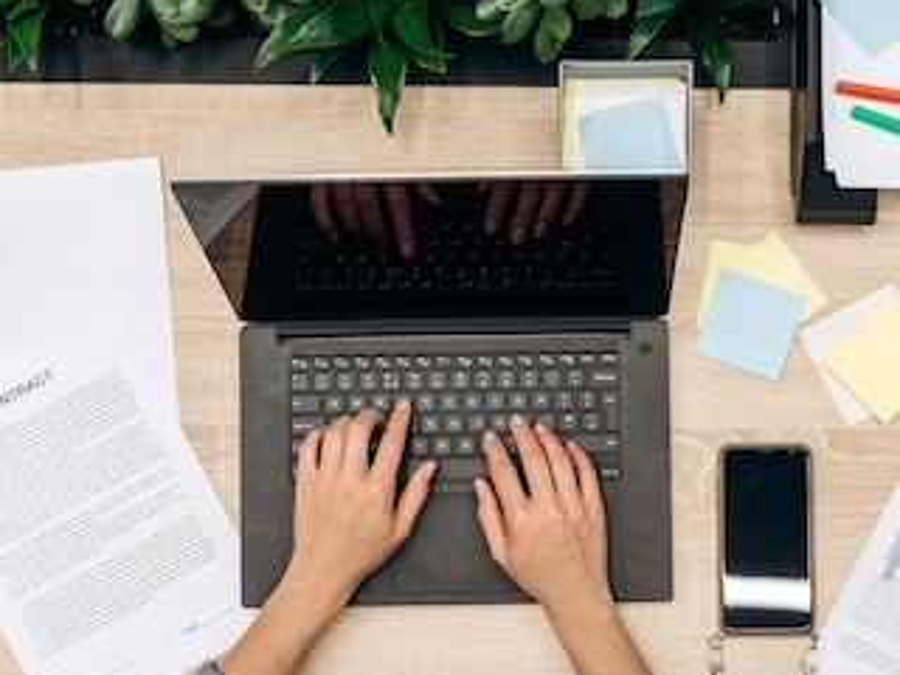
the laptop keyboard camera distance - 1.41 m.
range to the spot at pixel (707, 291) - 1.41 m.
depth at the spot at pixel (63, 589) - 1.42 m.
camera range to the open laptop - 1.40 m.
